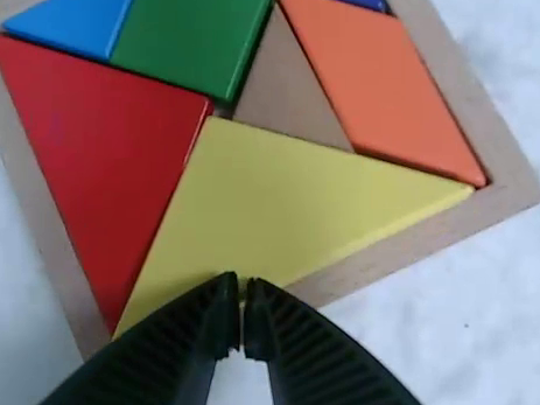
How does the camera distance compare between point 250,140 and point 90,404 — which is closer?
point 90,404

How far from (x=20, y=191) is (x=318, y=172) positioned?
0.273 ft

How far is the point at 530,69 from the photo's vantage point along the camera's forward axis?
146 millimetres

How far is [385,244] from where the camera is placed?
0.137 m

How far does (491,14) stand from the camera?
14.9cm

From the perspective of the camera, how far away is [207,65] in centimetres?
14.5

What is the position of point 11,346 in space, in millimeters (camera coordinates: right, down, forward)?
(-71, 39, 144)

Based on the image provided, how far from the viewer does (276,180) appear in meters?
0.139

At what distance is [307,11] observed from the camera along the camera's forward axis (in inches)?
5.69

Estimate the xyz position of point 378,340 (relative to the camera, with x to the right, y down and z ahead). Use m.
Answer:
(0.029, 0.036, 0.139)

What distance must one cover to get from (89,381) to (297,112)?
8.5 centimetres

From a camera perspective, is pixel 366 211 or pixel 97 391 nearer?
pixel 97 391

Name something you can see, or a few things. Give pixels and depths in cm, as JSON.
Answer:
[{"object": "tray", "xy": [34, 179], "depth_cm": 14.7}, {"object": "yellow triangle", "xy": [287, 203], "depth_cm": 13.8}]

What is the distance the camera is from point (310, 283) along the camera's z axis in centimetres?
13.6

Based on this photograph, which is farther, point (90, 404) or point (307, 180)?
point (307, 180)

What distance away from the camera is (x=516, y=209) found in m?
0.136

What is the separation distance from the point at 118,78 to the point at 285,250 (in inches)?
2.65

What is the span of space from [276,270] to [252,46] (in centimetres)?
6.2
